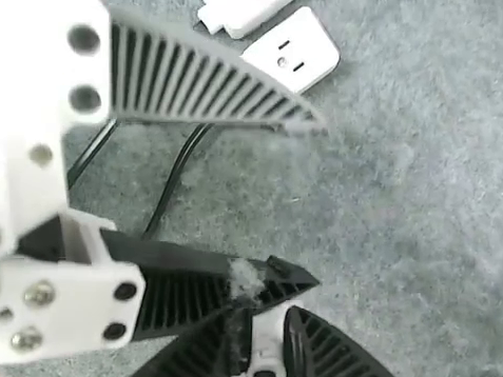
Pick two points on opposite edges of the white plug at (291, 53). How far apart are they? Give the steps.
Actual size ~ 3.1 cm
Endpoints: (273, 28), (313, 83)
Size in pixels = sqrt((313 - 273)**2 + (83 - 28)**2) = 68 px
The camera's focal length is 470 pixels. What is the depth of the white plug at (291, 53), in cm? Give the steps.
Distance from the camera = focal length * actual size / size in pixels = 470 * 3.1 / 68 = 21.4 cm
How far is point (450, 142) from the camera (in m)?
0.255
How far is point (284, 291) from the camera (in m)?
0.167
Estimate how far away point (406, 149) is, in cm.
25.4
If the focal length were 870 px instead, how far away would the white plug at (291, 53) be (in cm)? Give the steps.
Distance from the camera = focal length * actual size / size in pixels = 870 * 3.1 / 68 = 39.7 cm
